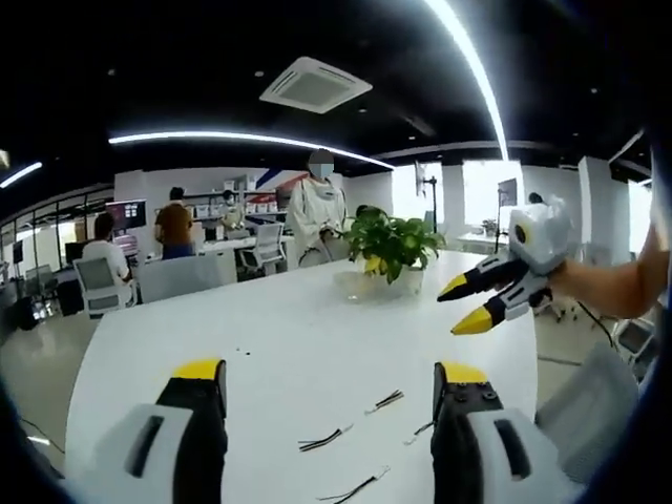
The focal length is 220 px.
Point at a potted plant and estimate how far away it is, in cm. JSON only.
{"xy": [395, 247], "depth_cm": 74.2}
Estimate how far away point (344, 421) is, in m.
0.281
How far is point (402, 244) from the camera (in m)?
0.729
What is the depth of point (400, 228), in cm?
74.4
